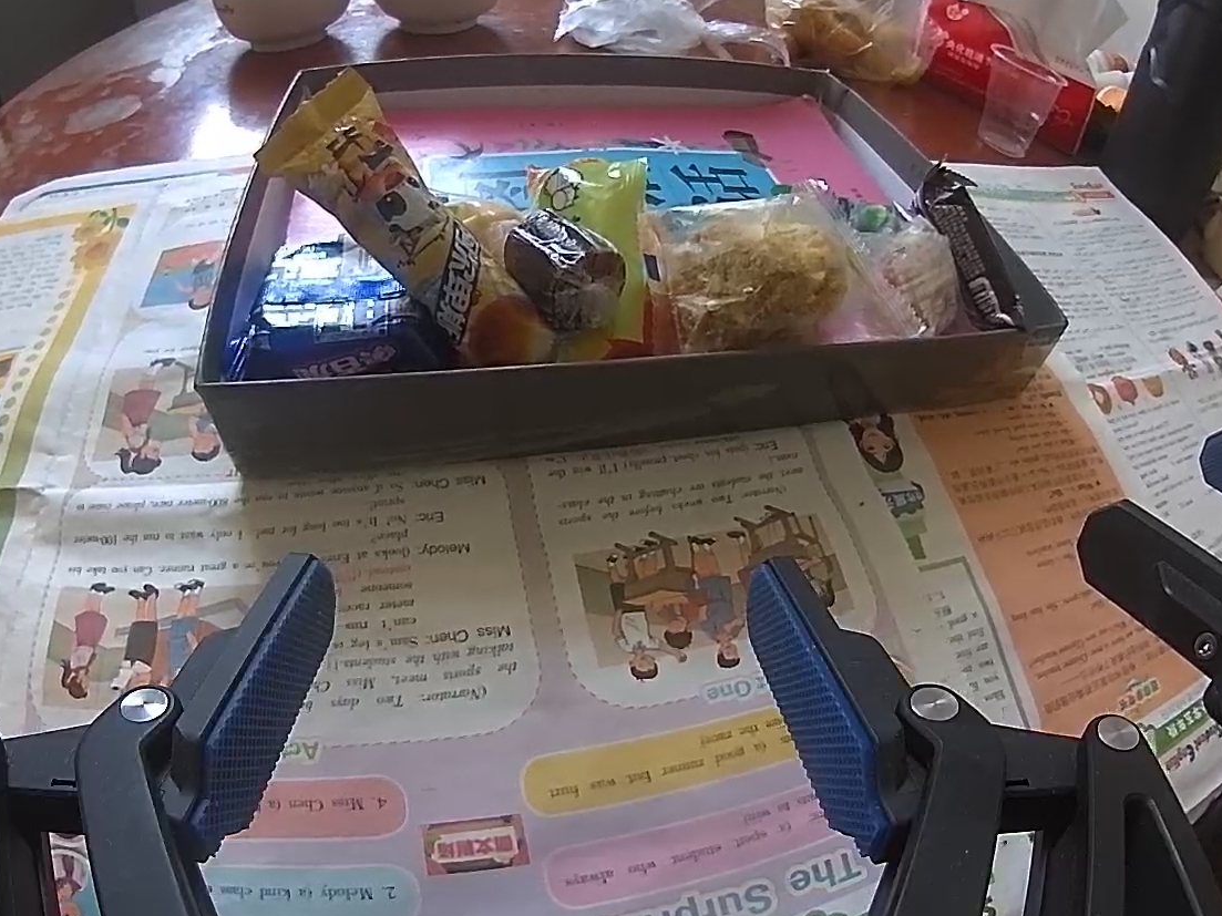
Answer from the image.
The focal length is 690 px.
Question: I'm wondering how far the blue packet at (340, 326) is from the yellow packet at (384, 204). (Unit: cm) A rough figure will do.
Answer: Somewhere around 4 cm.

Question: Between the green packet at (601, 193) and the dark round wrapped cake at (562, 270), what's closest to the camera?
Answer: The dark round wrapped cake, I think.

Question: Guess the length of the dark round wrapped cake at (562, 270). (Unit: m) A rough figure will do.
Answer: Around 0.04 m long.

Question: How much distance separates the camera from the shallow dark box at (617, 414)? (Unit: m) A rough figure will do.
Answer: Approximately 0.20 m.

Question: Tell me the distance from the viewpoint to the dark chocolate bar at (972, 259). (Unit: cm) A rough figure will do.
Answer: The dark chocolate bar at (972, 259) sits about 21 cm away.

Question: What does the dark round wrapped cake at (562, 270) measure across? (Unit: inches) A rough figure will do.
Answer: Approximately 1 in.

